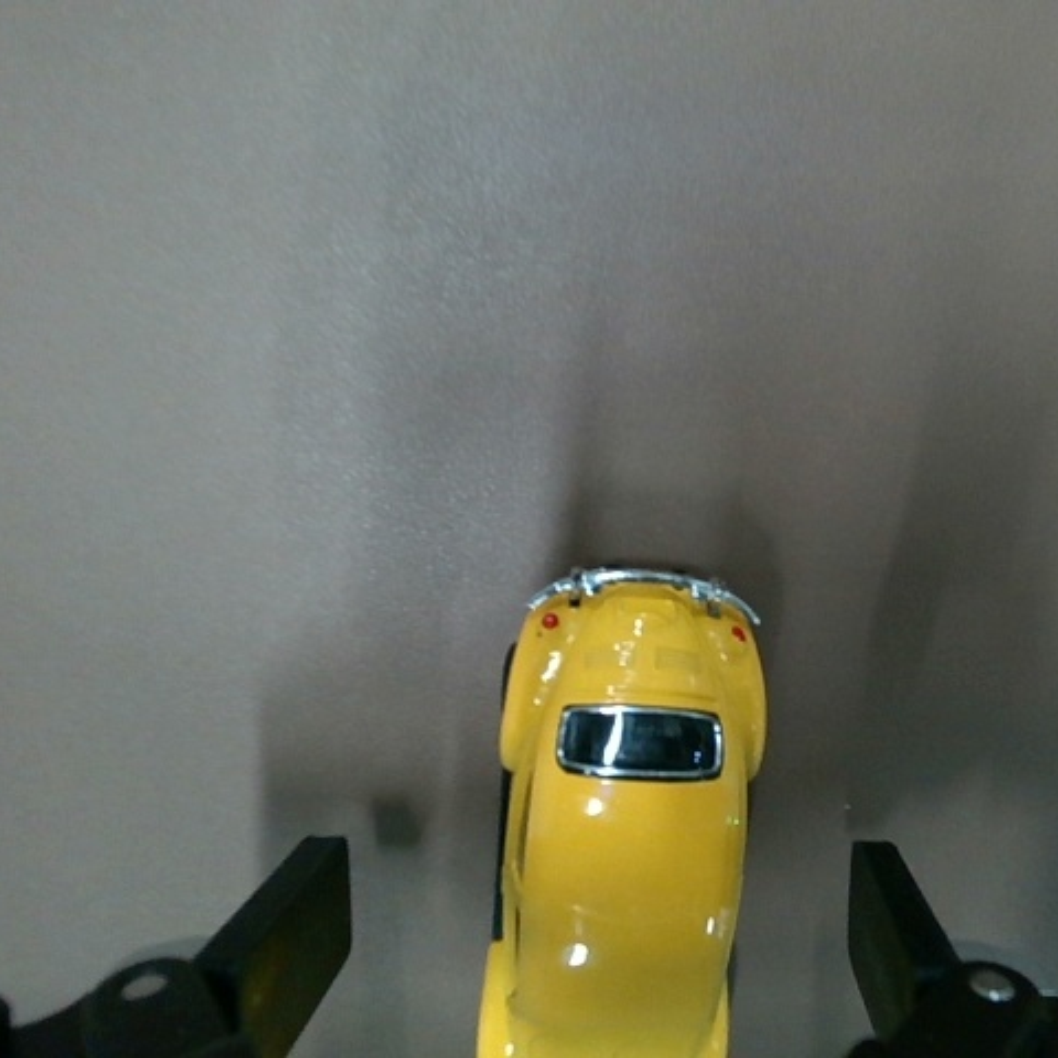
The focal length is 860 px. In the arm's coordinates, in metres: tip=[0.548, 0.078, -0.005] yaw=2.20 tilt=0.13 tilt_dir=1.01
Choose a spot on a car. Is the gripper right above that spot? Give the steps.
Car: pixel (633, 732)
Going straight down, the gripper lands at: (603, 861)
Error right in the picture ~ 0.007 m
Error up in the picture ~ 0.040 m
Picture right, in the arm's axes = (cos(yaw), sin(yaw)) = (cos(2.20), sin(2.20)) = (-0.589, 0.808)
Picture up, in the arm's axes = (-sin(yaw), cos(yaw)) = (-0.808, -0.589)
Move = error right * picture right + error up * picture up = 0.007 * (-0.589, 0.808) + 0.040 * (-0.808, -0.589) = (-0.036, -0.018) m
New position = tip + move = (0.548, 0.078) + (-0.036, -0.018) = (0.512, 0.060) m
Length of the move = sqrt((-0.036)**2 + (-0.018)**2) = 0.040 m
Lined up (within 0.02 m)? 0.040 >= 0.02, so no
